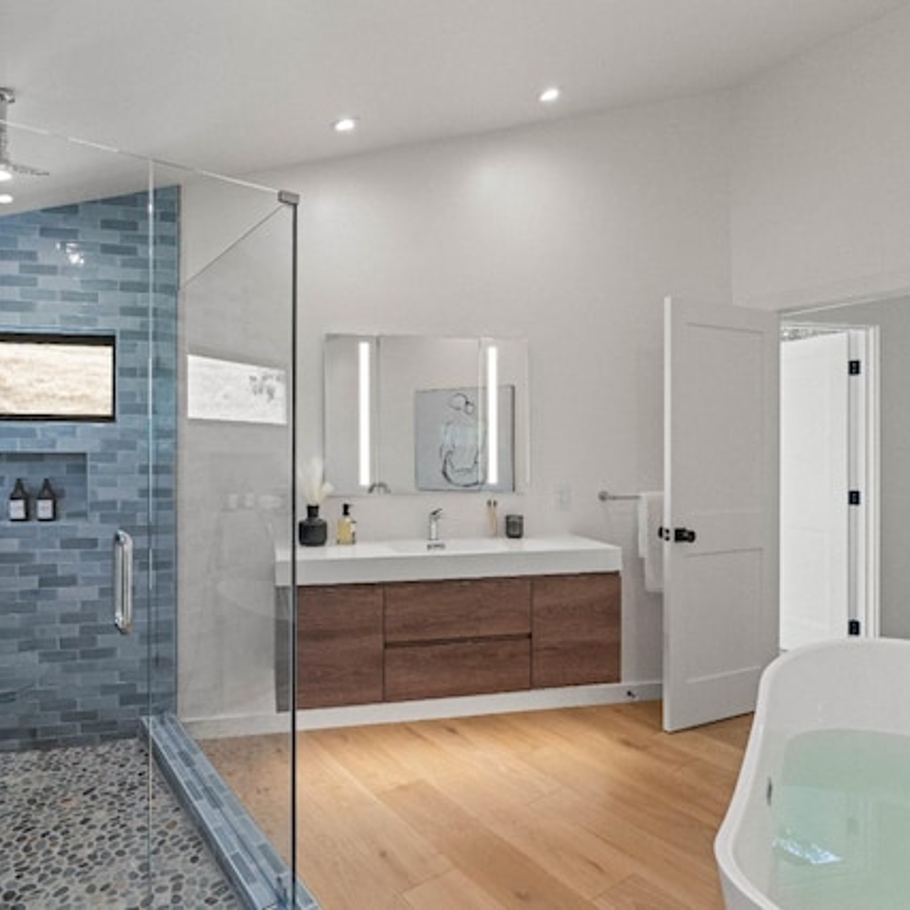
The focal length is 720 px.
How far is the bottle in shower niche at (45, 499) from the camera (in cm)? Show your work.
Edges: (46, 478), (46, 521)
Actual span ≈ 14.4 cm
Span in the image = 521 - 478 = 43 px
Depth = focal length × actual span / span in the image = 720 × 14.4 / 43 = 241.1 cm
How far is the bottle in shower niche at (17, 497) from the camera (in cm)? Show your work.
Edges: (19, 478), (19, 522)
Actual span ≈ 14.4 cm
Span in the image = 522 - 478 = 44 px
Depth = focal length × actual span / span in the image = 720 × 14.4 / 44 = 235.6 cm
